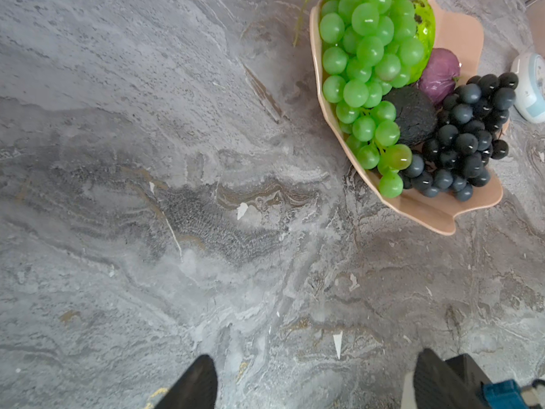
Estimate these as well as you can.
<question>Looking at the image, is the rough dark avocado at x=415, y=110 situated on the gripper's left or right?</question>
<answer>Right</answer>
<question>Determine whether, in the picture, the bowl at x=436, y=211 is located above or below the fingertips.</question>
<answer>Above</answer>
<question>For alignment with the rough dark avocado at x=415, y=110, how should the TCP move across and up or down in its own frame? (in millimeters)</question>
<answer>Right by 93 mm; up by 30 mm</answer>
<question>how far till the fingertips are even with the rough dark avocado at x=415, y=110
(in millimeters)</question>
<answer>210 mm</answer>
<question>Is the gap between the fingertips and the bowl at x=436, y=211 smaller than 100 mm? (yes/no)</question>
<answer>No</answer>
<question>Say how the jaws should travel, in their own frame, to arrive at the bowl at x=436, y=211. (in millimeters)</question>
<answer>Right by 114 mm; down by 49 mm; forward by 177 mm</answer>
